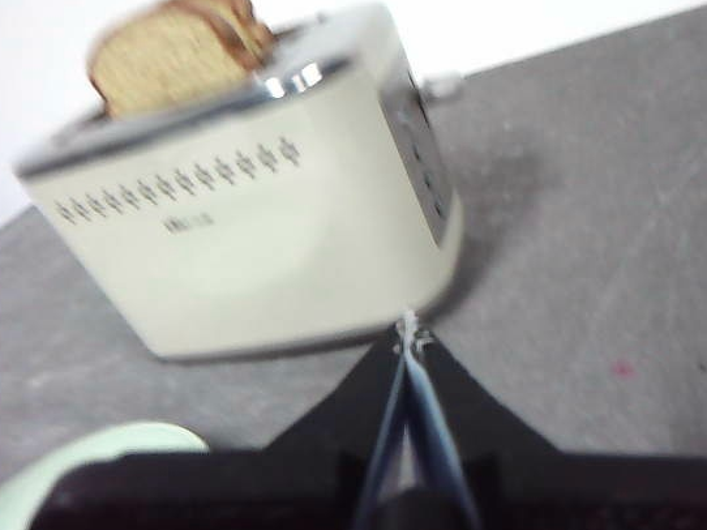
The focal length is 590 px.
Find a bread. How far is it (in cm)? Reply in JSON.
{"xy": [187, 50], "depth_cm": 35.5}
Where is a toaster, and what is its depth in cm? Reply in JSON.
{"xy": [277, 213], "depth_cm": 33.4}
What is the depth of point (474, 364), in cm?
34.5
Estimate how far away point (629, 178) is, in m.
0.45
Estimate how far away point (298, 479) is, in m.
0.06
